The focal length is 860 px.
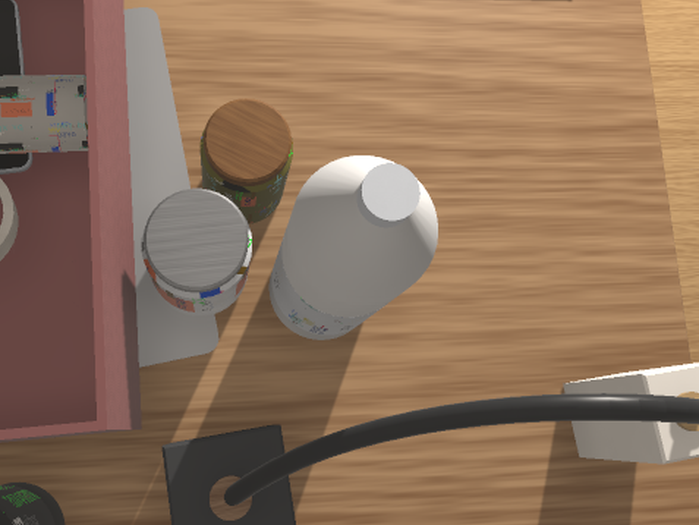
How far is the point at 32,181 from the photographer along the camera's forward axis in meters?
0.713

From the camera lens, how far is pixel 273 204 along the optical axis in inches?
27.66

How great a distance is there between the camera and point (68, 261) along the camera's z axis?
70.6 cm

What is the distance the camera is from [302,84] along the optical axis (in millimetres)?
767

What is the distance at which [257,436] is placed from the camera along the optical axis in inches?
22.84

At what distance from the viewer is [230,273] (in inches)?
23.54

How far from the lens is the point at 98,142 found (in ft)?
1.688

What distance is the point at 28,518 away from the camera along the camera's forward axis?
56.9cm
